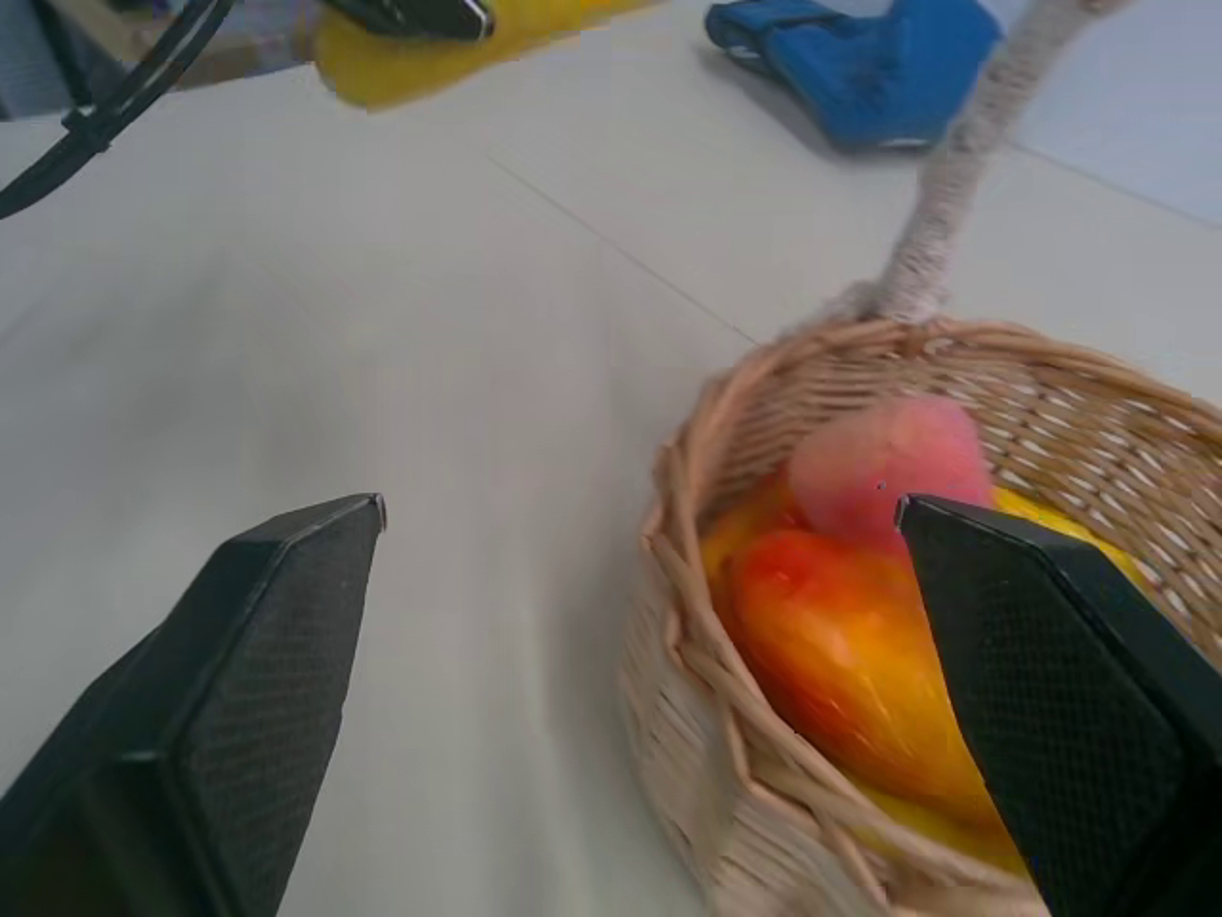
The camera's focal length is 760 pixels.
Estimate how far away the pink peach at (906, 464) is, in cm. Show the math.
Physical span ~ 5.8 cm
Edges: (799, 509), (979, 435)
Span in pixels = sqrt((979 - 799)**2 + (509 - 435)**2) = 195 px
Distance = focal length * physical span / span in pixels = 760 * 5.8 / 195 = 22.6 cm
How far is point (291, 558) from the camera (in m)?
0.073
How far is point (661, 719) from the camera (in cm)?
20.1
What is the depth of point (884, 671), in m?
0.187
